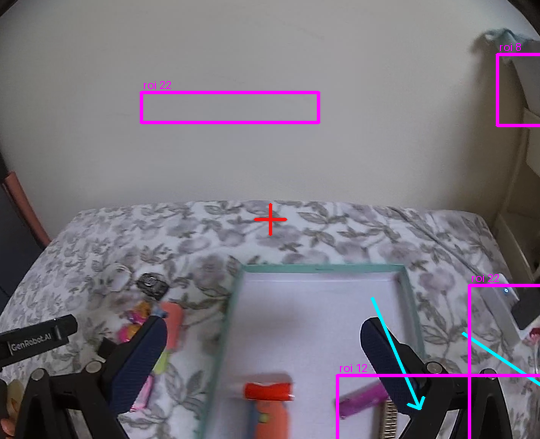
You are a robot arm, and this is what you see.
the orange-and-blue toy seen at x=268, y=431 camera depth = 150mm
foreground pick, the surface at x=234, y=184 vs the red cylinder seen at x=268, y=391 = the red cylinder seen at x=268, y=391
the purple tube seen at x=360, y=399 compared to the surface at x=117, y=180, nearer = the purple tube seen at x=360, y=399
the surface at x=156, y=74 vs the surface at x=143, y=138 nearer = the surface at x=156, y=74
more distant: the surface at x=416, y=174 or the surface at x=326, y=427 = the surface at x=416, y=174
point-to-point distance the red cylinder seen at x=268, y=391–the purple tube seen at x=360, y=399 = 97mm
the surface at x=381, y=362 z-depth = 75mm
